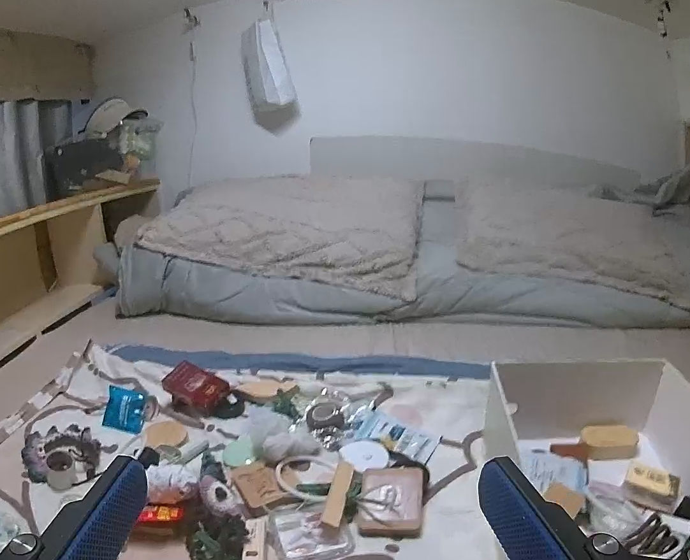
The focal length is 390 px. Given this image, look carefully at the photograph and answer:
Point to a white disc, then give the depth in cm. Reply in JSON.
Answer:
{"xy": [365, 455], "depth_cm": 39.9}

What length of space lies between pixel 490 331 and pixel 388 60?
836 millimetres

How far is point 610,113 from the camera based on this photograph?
1002mm

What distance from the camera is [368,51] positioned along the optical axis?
3.444 feet

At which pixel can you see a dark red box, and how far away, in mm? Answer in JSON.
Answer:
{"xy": [195, 385], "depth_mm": 491}

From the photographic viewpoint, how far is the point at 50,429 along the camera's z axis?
39.5 cm

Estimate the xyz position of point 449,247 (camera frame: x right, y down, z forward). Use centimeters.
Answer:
(24.7, -8.2, 91.3)

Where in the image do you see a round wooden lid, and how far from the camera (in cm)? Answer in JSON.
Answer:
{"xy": [168, 436], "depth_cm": 42.6}

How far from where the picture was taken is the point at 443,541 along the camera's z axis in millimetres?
292

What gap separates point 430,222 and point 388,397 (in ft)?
2.029

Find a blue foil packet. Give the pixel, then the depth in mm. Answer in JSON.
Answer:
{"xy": [123, 409], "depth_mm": 452}

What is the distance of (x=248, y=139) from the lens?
1.157 m

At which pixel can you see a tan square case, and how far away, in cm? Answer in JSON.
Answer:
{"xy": [391, 502], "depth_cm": 32.5}

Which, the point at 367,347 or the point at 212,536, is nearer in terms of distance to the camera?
the point at 212,536

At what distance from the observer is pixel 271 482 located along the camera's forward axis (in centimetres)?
35.7

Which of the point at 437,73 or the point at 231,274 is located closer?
the point at 231,274

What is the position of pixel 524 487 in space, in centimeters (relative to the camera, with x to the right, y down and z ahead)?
(4.8, 5.1, 8.4)

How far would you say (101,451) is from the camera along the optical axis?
396 mm

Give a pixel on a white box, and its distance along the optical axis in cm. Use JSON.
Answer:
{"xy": [572, 393], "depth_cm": 39.8}

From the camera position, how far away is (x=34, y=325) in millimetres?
726

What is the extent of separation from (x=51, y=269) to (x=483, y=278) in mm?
1216

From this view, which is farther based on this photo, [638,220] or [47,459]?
[638,220]

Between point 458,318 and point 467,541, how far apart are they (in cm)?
55.6
